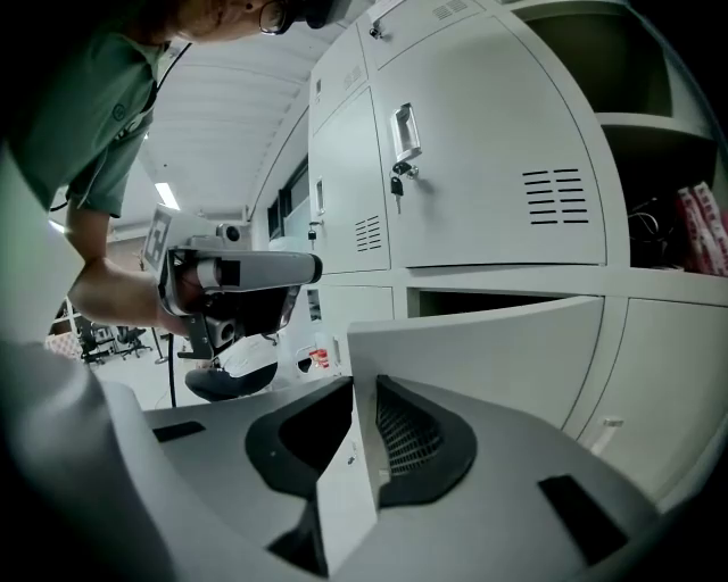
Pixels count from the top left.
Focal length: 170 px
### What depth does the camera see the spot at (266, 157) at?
200.1 cm.

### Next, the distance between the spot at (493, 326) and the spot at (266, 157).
322.9 cm.

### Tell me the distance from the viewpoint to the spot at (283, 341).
156.1 cm.

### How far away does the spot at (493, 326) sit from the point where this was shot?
9.2 cm.

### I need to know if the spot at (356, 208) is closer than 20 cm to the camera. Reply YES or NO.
NO.

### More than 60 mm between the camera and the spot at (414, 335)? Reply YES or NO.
YES.

